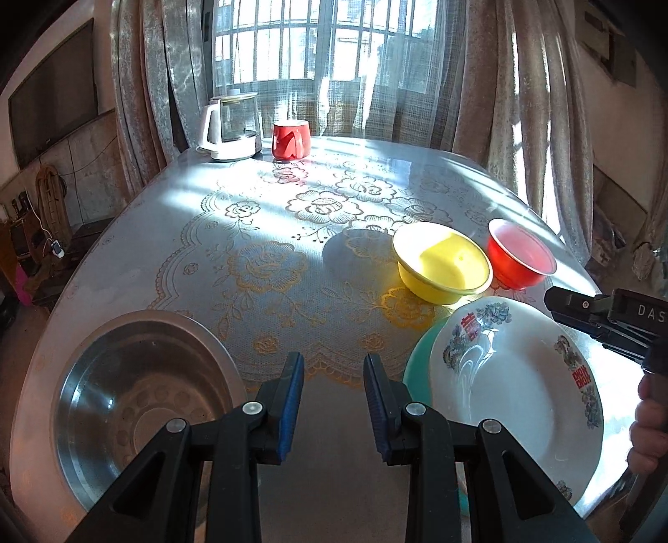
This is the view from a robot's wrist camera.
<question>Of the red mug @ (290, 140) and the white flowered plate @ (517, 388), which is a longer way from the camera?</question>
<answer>the red mug</answer>
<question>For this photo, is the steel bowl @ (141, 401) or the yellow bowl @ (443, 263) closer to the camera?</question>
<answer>the steel bowl</answer>
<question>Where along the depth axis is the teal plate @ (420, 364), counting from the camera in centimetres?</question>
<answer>about 19.4 centimeters</answer>
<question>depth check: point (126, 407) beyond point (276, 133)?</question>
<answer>nope</answer>
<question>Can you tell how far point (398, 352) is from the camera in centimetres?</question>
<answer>about 21.8 centimeters</answer>
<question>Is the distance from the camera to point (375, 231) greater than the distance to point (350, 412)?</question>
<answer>yep</answer>
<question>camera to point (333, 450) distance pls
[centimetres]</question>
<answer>about 15.8 centimeters</answer>
